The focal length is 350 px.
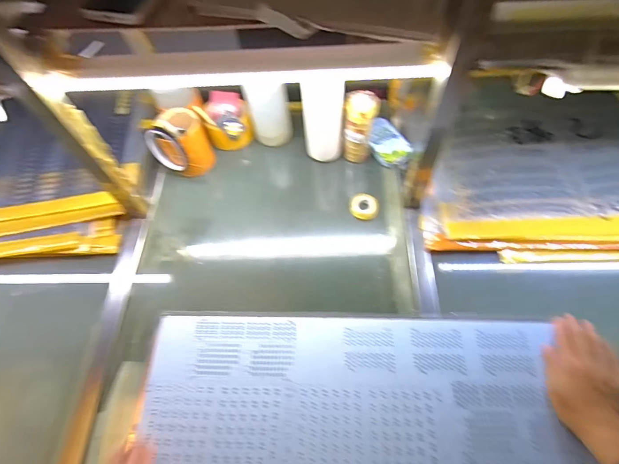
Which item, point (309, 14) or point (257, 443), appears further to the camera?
point (309, 14)

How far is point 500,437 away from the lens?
1.535 feet

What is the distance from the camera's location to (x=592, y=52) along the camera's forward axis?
36.3 cm

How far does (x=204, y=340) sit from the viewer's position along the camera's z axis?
21.68 inches

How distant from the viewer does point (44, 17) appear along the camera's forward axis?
456 millimetres

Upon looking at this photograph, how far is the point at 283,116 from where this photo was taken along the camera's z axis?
2.193 ft

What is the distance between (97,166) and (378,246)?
467 mm

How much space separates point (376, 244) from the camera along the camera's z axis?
0.618m

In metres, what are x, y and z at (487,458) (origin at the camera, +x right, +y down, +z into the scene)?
(0.232, 0.295, 0.457)

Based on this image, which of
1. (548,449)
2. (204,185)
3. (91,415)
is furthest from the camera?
(204,185)

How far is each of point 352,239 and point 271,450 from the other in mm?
348

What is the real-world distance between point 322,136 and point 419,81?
22.4cm

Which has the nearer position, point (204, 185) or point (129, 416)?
point (129, 416)

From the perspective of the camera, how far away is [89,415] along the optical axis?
0.509 metres

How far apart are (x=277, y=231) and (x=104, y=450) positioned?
41.2 centimetres

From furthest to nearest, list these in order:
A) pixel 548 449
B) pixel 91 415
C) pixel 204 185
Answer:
pixel 204 185, pixel 91 415, pixel 548 449

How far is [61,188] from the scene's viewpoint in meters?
0.698

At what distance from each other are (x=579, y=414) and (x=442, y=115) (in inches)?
16.41

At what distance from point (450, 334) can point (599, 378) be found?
0.599 ft

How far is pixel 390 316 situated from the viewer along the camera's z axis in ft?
1.813

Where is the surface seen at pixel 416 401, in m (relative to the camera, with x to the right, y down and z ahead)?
(0.149, 0.237, 0.491)

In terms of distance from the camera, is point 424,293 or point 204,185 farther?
point 204,185

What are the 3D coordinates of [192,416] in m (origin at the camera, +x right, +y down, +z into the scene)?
(-0.165, 0.259, 0.500)
